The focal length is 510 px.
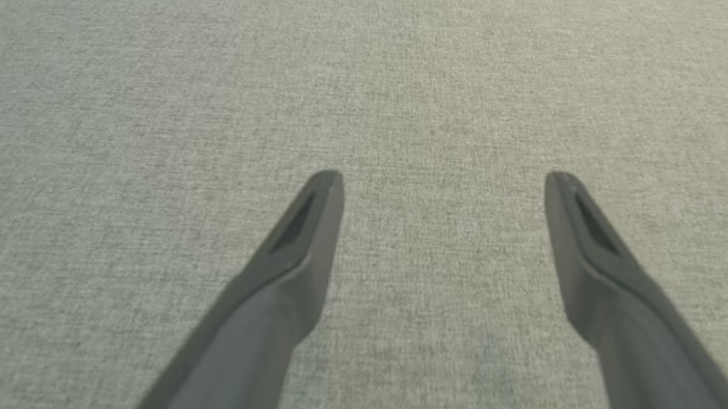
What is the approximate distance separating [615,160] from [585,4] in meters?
0.12

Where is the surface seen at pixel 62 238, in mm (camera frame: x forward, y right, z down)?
(154, -83, 9)

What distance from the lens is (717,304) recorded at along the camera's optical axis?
13.9 cm

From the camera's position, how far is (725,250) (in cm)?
15.0

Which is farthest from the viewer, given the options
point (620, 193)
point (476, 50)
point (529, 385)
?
point (476, 50)

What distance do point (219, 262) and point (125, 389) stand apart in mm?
37

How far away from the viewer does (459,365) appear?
0.13 m

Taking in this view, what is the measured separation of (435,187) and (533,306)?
4.9 cm

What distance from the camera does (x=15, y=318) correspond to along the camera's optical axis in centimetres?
13.9

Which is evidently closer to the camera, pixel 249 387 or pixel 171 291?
pixel 249 387

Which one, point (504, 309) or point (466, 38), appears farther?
point (466, 38)

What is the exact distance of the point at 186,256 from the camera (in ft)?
0.49

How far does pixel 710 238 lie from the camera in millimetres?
153

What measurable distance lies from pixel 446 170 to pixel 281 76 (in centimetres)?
7.8

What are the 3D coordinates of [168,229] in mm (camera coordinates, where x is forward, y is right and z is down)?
(155, -55, 7)

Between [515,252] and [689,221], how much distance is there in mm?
63

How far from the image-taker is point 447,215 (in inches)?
6.24

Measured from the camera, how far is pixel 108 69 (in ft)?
0.67

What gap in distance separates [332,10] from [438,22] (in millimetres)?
50

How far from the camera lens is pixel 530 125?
0.19 meters

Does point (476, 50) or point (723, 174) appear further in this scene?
point (476, 50)

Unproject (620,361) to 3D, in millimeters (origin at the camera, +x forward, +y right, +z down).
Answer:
(73, 38, 23)

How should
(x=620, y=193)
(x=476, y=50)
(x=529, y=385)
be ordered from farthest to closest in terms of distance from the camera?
(x=476, y=50), (x=620, y=193), (x=529, y=385)
